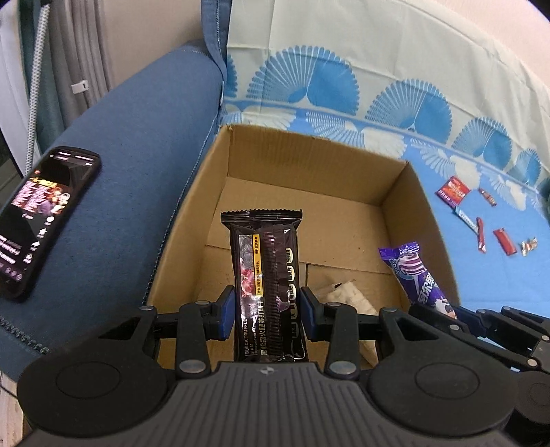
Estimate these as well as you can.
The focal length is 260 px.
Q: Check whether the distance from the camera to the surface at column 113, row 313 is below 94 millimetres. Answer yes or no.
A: no
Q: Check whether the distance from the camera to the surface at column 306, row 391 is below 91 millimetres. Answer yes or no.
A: yes
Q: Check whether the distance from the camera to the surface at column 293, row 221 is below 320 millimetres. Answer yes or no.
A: yes
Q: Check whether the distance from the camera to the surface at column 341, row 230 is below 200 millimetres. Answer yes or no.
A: no
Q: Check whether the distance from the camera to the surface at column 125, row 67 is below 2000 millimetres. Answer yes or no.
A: yes
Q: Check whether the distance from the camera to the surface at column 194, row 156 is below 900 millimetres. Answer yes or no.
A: yes
